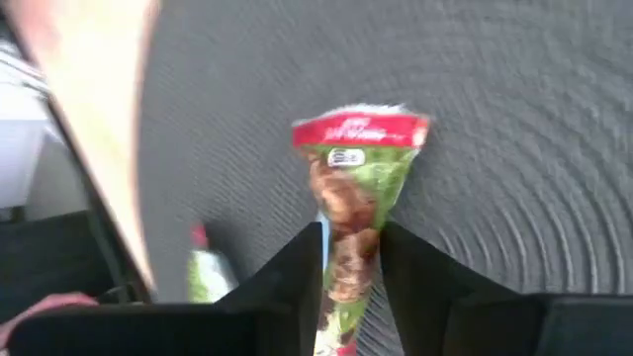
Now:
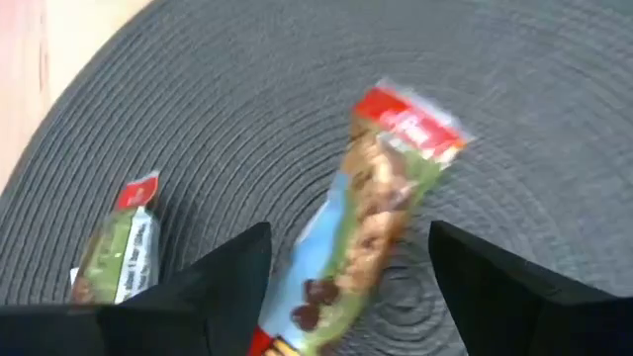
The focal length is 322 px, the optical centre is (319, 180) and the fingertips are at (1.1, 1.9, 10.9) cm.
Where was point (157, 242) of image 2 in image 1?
[229, 265]
